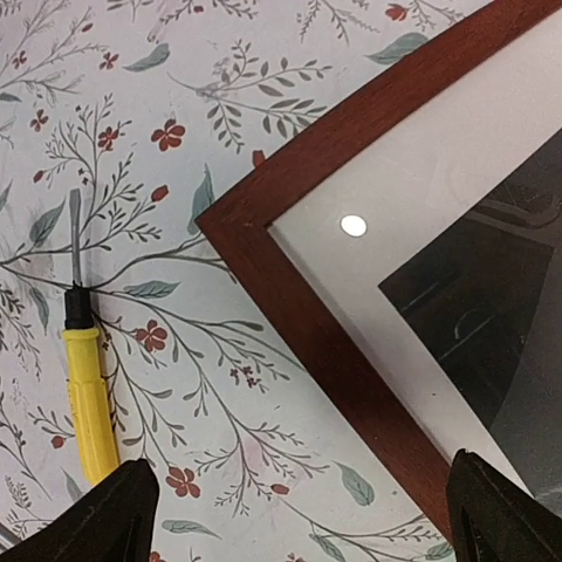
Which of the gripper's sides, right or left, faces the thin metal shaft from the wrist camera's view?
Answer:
left
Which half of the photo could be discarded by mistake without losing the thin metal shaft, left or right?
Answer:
right
